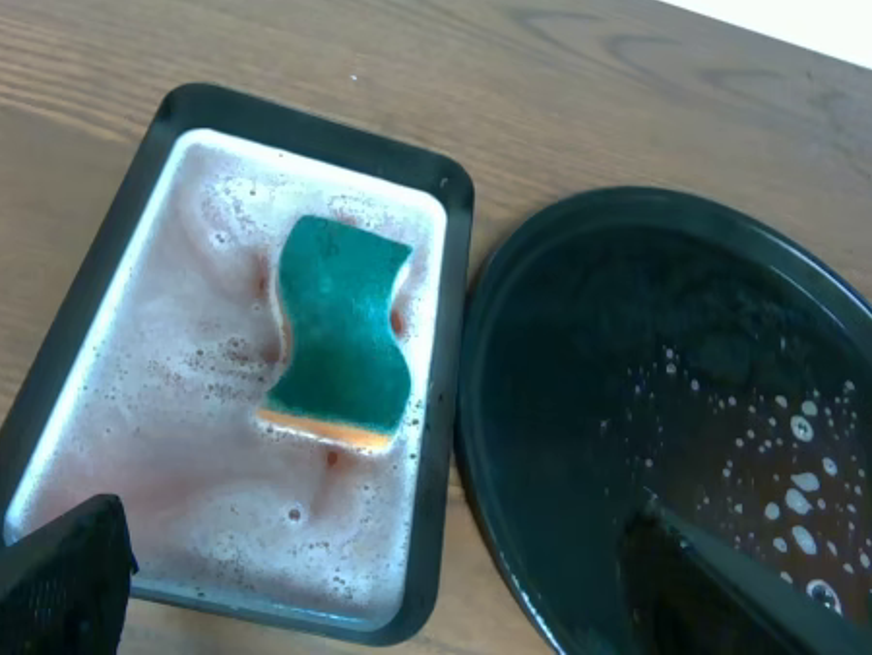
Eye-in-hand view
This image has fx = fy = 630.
**Question:** need width of the small rectangular tray @ [150, 374]
Use centimeters.
**Answer:** ~20.1 centimeters.

**Question:** For the log: distance between the small rectangular tray @ [150, 374] and the sponge @ [340, 392]? Use centimeters.
**Answer:** ~9.2 centimeters.

